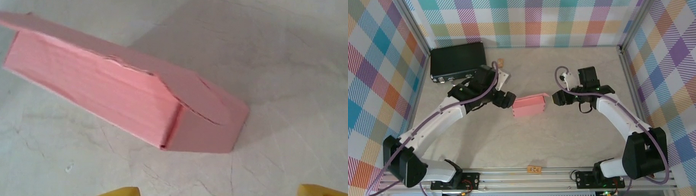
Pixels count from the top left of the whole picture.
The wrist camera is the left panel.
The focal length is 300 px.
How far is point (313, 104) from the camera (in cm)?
23.0
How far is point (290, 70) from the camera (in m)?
0.243
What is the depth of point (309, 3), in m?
0.251
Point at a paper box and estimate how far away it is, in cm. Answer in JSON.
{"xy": [125, 93], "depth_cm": 16.6}
